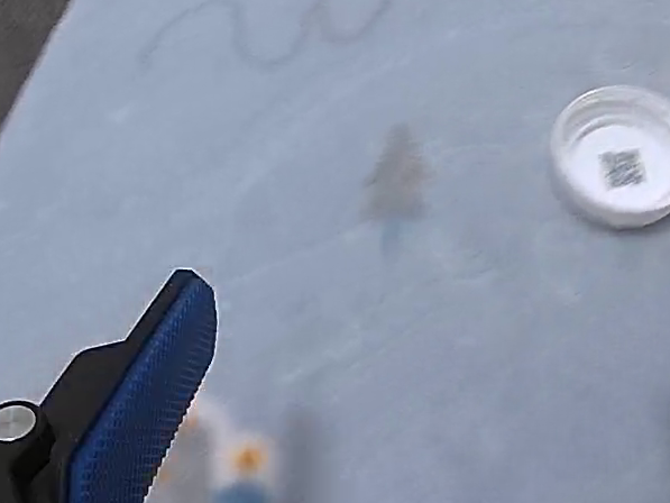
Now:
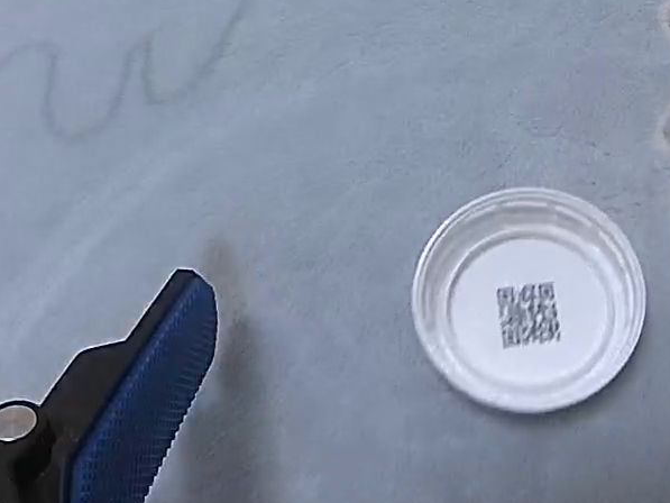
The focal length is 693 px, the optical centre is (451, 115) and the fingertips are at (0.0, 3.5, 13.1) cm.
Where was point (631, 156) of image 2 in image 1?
out of view
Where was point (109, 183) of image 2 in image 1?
[300, 96]
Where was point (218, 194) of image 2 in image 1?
[393, 102]
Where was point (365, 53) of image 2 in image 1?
[492, 14]
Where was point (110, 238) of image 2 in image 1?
[308, 134]
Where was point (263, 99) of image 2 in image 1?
[422, 40]
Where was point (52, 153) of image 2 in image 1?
[247, 74]
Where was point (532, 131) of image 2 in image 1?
[614, 65]
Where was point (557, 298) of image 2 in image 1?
[641, 158]
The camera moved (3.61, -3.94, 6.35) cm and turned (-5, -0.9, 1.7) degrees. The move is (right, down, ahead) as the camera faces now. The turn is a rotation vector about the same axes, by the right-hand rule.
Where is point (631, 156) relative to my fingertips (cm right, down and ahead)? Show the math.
Match in image 1: out of view, so can't triangulate
Depth by eye ~ 14.0 cm
Right of the camera = (x - centre x) * depth / focal length = (631 - 451) * 14.0 / 693 = 3.6 cm
Down from the camera = (y - centre y) * depth / focal length = (156 - 115) * 14.0 / 693 = 0.8 cm
Offset = (right, down, depth) - fingertips = (3.6, 0.8, 14.0) - (0.0, 3.5, 13.1) = (3.6, -2.7, 0.9) cm
Between the fingers? no
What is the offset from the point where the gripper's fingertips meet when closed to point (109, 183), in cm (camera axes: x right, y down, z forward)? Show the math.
Match in image 1: (300, 96)
Lens distortion: too large to triangulate
Depth by eye ~ 14.4 cm
Right of the camera ~ -7.8 cm
Down from the camera ~ 1.5 cm
Offset = (right, down, depth) - fingertips = (-7.8, 1.5, 14.4) - (0.0, 3.5, 13.1) = (-7.8, -2.0, 1.3) cm
Between the fingers? no
